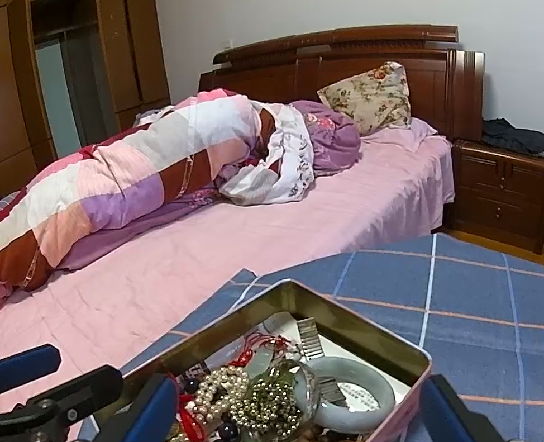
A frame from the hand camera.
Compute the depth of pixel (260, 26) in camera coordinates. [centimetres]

223.7cm

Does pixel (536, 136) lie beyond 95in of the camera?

No

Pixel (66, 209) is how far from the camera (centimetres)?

77.7cm

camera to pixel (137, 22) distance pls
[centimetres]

262.1cm

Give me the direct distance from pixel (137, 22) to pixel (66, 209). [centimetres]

270.0cm

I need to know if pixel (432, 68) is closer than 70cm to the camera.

No

